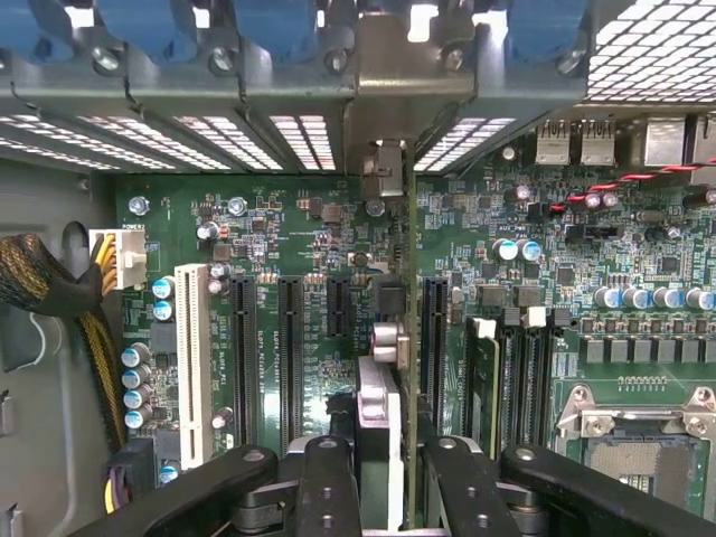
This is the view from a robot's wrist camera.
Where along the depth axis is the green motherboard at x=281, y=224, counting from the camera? 18.8 centimetres.
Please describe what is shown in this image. A black robotic gripper holds an upright circuit board above a green motherboard inside an open metal computer case.
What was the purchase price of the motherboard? The price cannot be determined from the photo.
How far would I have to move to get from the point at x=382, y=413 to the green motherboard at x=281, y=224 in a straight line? 9.6 centimetres.
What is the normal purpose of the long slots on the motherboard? They are normally used to connect expansion cards or memory modules to the motherboard.
